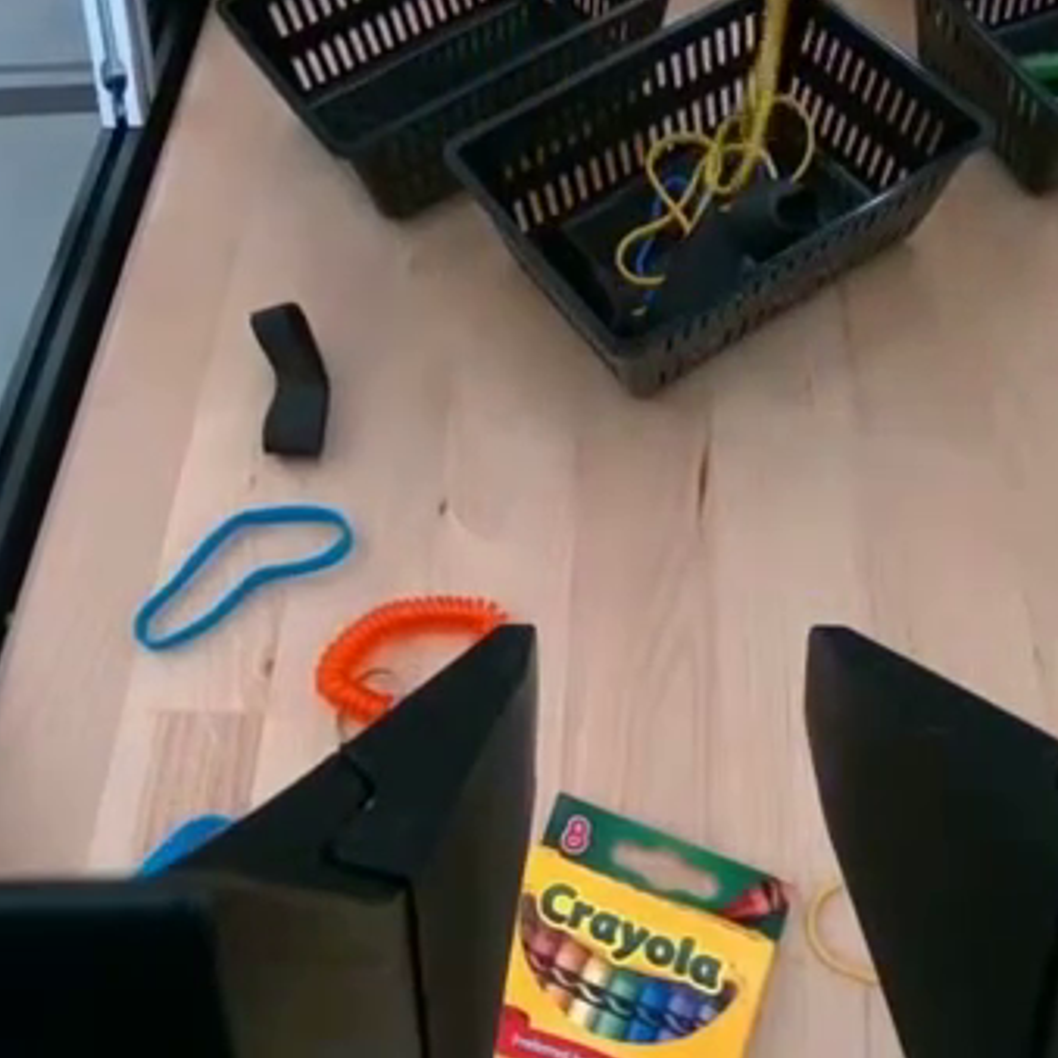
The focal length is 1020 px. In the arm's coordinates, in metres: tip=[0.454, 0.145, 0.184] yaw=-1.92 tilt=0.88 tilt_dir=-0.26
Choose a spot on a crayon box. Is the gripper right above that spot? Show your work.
Crayon box: pixel (638, 956)
Where the gripper would land: (700, 911)
Error right in the picture ~ -0.017 m
Error up in the picture ~ -0.012 m
Picture right, in the arm's axes = (cos(yaw), sin(yaw)) = (cos(-1.92), sin(-1.92)) = (-0.342, -0.940)
Picture up, in the arm's axes = (-sin(yaw), cos(yaw)) = (0.940, -0.342)
Move = error right * picture right + error up * picture up = -0.017 * (-0.342, -0.940) + (-0.012) * (0.940, -0.342) = (-0.005, 0.020) m
Target = tip + move = (0.454, 0.145) + (-0.005, 0.020) = (0.449, 0.165) m
Length of the move = sqrt((-0.005)**2 + 0.020**2) = 0.021 m
Lined up (within 0.02 m)? 0.021 >= 0.02, so no
